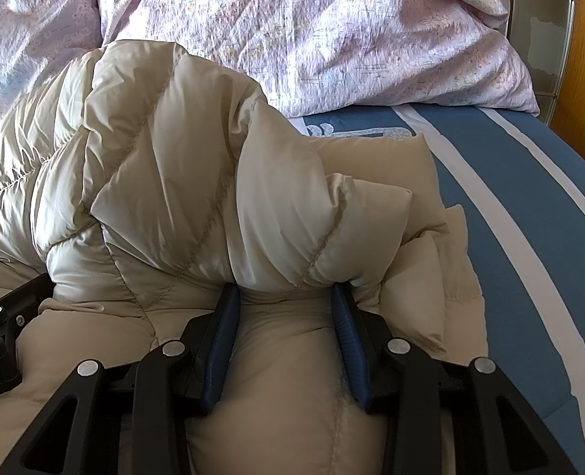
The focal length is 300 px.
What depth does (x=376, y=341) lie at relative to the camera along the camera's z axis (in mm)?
84

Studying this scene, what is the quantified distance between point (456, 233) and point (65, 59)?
1.452 feet

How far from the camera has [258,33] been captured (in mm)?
234

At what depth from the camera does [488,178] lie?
200mm

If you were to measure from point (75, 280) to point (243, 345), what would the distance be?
0.08m

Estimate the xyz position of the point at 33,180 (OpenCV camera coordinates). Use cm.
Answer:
(-12.6, -2.5, 10.3)

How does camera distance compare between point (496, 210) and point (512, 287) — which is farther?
point (496, 210)

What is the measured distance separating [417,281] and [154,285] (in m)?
0.10

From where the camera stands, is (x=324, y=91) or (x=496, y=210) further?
(x=324, y=91)

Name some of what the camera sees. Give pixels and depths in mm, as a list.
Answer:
- rumpled lilac duvet (310,13): 222 mm

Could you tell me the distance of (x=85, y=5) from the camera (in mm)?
219

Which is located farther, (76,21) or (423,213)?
(76,21)

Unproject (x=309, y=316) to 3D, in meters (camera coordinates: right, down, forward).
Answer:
(0.007, 0.030, 0.111)

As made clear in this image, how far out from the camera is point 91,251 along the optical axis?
9.8cm

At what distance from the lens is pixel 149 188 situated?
92mm

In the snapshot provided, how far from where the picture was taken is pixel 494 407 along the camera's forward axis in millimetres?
52

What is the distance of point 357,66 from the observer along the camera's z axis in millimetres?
249

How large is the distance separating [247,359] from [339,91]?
10.07 inches
